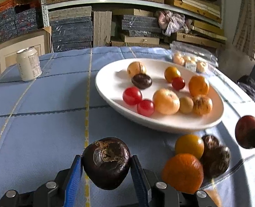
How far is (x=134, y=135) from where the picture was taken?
19.2 cm

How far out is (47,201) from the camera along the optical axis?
0.050m

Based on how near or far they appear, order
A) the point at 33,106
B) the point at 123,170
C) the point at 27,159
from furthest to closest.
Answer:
the point at 33,106 → the point at 27,159 → the point at 123,170

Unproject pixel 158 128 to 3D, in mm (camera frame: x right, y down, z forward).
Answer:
(41, 31, 176)

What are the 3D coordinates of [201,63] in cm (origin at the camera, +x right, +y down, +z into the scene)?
(27.2, -15.4, 44.6)

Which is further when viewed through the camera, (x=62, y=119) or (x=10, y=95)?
(x=10, y=95)

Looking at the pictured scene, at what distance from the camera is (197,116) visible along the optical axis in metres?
0.227

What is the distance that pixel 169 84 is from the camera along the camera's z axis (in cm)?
31.7

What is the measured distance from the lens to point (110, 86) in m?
0.272

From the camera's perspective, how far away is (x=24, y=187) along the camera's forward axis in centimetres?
10.7

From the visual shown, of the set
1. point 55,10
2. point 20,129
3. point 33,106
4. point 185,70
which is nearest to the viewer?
point 20,129

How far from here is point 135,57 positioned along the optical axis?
0.489m

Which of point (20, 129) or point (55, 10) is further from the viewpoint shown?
point (55, 10)

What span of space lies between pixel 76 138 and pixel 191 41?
1.439 meters

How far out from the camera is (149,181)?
0.264ft

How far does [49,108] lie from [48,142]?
0.082 meters

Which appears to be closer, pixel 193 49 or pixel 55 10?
pixel 193 49

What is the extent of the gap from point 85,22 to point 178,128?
1293mm

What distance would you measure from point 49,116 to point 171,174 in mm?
203

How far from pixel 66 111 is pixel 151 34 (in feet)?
4.261

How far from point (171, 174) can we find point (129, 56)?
44.6 centimetres

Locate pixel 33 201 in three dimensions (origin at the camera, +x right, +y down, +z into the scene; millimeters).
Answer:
(-49, 51, 48)

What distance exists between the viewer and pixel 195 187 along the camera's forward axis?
0.349 ft
